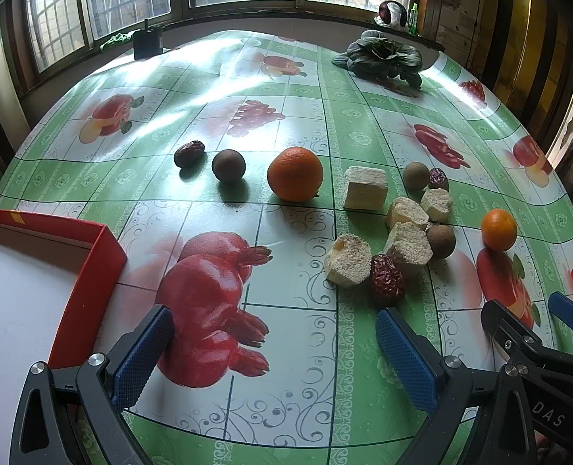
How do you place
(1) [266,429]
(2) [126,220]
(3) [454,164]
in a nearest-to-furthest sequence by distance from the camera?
(1) [266,429], (2) [126,220], (3) [454,164]

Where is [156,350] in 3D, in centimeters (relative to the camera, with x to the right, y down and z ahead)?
(-5.5, 5.0, 8.5)

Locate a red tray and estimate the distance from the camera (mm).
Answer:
(79, 298), 84 mm

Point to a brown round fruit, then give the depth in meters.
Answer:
[229, 165], 0.157 meters

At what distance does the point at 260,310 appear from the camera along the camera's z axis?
11.6cm

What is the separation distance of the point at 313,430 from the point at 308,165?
140 mm

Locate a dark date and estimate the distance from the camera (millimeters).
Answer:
[189, 153], 177 millimeters

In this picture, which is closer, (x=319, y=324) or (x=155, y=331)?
(x=155, y=331)

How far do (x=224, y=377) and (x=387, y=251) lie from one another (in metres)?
0.105

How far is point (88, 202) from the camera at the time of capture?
16.0cm

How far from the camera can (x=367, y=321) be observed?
0.375 feet

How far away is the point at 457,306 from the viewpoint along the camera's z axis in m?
0.119

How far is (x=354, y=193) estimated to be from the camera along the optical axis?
147 millimetres

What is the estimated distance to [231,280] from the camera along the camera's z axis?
0.411ft

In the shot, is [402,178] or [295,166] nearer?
[295,166]

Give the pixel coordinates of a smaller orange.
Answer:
(498, 228)

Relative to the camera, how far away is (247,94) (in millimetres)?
280

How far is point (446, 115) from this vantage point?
0.315m

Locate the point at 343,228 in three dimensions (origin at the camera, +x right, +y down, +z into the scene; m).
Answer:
(0.035, -0.003, 0.151)

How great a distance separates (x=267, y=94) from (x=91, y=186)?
23.5 cm

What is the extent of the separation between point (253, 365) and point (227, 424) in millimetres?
31
